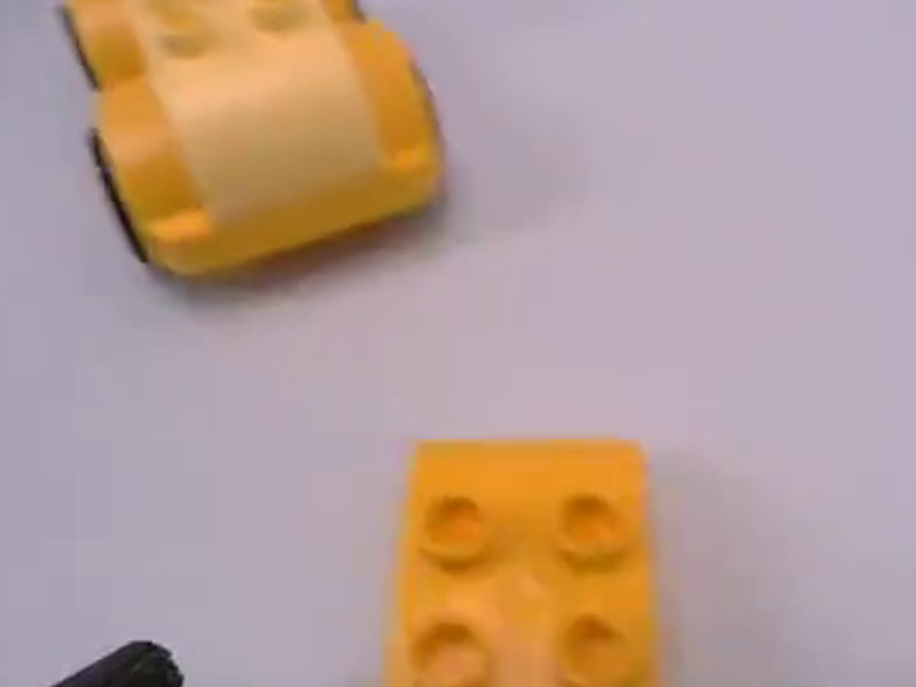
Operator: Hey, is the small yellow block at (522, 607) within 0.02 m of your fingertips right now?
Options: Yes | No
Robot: Yes
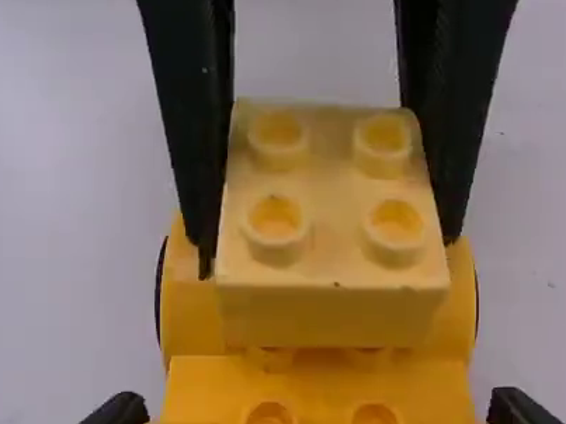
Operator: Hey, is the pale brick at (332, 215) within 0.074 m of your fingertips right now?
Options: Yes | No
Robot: Yes
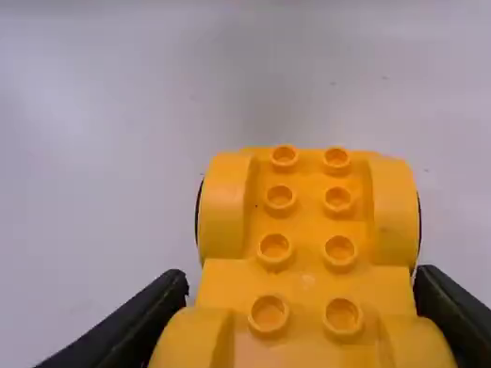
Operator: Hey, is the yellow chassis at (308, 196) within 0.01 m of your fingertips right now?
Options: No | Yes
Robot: No
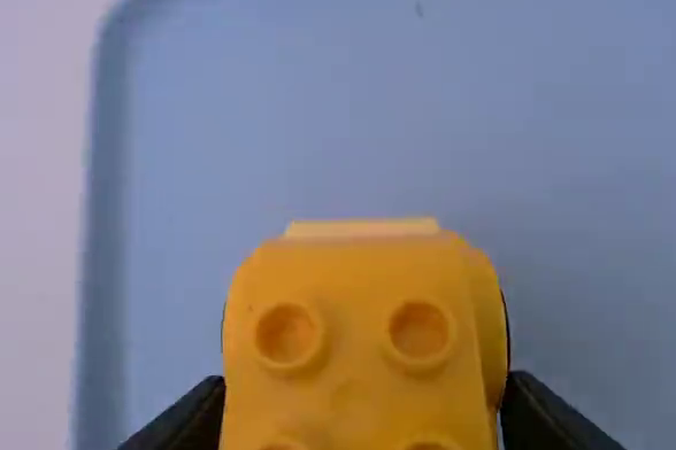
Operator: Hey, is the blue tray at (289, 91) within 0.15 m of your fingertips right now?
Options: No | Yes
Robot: Yes
